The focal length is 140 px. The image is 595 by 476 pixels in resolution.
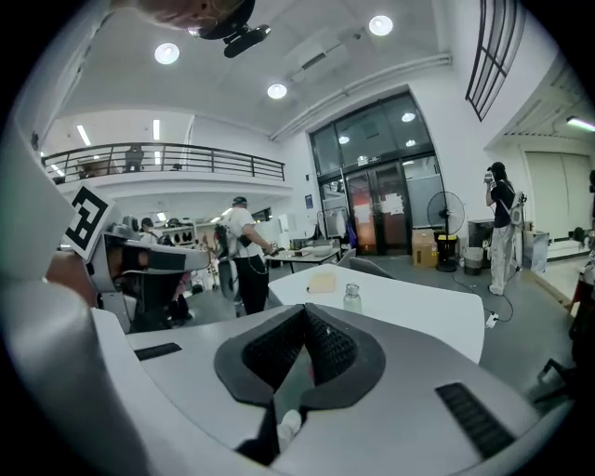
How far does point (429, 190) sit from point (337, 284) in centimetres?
356.6

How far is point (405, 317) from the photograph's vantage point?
426mm

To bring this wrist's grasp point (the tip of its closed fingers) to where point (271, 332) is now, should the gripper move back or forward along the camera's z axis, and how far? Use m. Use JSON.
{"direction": "back", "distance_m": 0.035}

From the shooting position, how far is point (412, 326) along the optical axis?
1.207ft

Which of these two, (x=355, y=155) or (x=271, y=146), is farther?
(x=271, y=146)

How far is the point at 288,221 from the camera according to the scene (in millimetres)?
5139

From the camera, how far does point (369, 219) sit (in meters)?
3.70

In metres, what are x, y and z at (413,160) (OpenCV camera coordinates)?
(2.728, -1.899, 2.702)

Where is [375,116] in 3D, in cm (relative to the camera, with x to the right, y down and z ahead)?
(200.1, -335.6, 294.8)

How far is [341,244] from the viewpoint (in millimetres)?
4122

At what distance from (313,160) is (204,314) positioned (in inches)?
200.64

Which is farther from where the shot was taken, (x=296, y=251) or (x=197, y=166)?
(x=197, y=166)

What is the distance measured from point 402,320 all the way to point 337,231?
390.8 cm

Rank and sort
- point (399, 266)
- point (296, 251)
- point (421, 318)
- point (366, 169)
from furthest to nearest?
1. point (366, 169)
2. point (399, 266)
3. point (296, 251)
4. point (421, 318)

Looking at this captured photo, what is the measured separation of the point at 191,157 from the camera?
2664mm

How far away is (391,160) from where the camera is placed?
301.7cm

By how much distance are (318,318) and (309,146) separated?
5.30 m

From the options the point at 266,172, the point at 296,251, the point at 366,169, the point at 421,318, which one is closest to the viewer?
the point at 421,318

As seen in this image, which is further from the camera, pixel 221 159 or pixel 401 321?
pixel 221 159

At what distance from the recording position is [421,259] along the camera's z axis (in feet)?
7.81

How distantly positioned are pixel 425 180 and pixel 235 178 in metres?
4.92

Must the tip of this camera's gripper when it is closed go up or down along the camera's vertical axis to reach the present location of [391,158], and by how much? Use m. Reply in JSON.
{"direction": "up", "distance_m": 2.070}

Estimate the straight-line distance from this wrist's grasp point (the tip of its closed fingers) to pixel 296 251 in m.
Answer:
1.89

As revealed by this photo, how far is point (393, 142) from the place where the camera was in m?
2.86

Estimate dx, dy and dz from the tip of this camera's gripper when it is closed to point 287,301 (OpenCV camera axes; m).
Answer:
(-0.081, 0.312, 0.638)

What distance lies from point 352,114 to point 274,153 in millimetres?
3012

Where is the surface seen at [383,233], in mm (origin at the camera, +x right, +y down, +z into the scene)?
(2162, -78, 3494)
